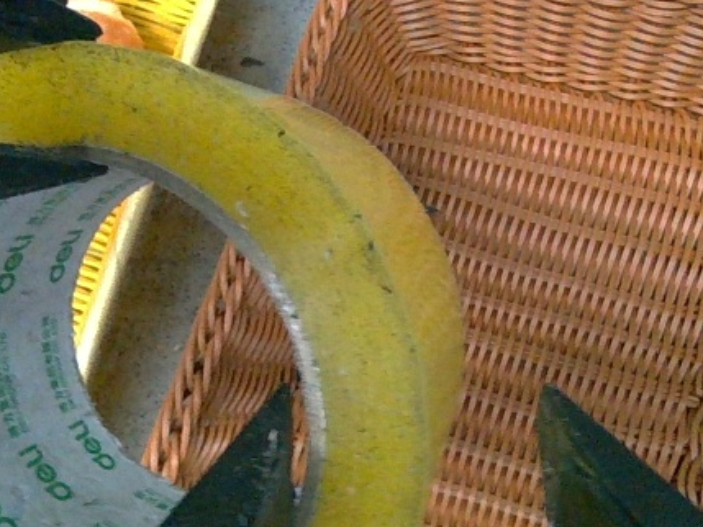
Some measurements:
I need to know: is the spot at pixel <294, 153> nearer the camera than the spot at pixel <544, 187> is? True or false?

True.

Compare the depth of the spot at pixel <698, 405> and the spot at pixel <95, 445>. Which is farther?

The spot at pixel <698, 405>.

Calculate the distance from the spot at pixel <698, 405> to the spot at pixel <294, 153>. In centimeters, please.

25.6 cm.

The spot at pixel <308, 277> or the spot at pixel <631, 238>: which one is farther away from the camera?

The spot at pixel <631, 238>.

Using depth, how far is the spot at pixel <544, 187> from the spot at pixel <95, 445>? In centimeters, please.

23.3 cm.

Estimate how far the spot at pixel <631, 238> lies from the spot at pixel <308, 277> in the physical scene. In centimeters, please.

24.8 cm.

